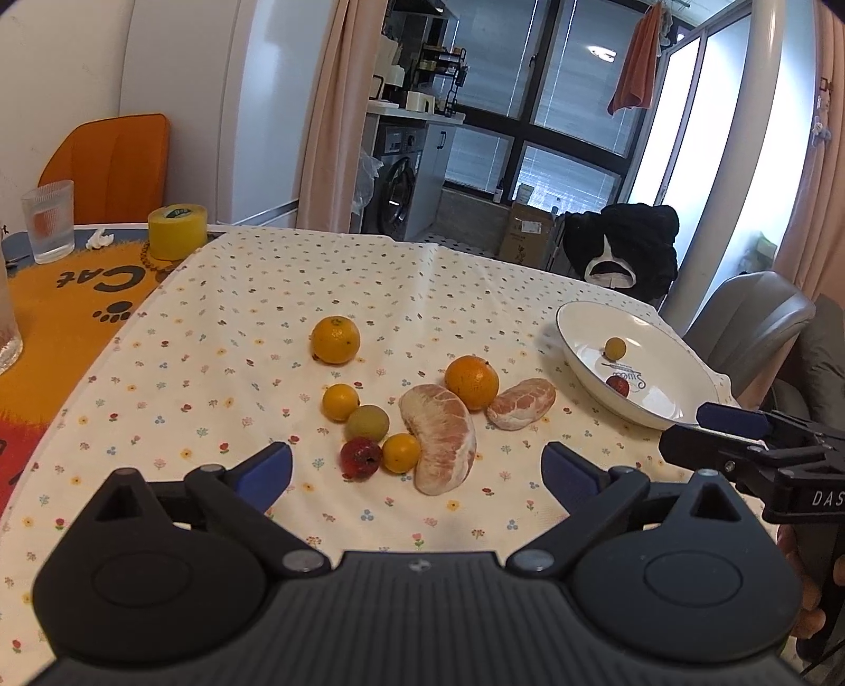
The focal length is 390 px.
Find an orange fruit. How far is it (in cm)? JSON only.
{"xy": [470, 377], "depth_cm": 28.6}
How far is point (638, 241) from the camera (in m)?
1.121
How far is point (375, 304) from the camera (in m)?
0.401
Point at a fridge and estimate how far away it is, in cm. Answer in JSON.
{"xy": [230, 70], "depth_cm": 66.0}
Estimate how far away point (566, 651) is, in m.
0.038
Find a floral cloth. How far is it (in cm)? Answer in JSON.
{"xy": [209, 374], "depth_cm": 26.1}
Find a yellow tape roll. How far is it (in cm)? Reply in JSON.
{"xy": [177, 227], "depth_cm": 38.7}
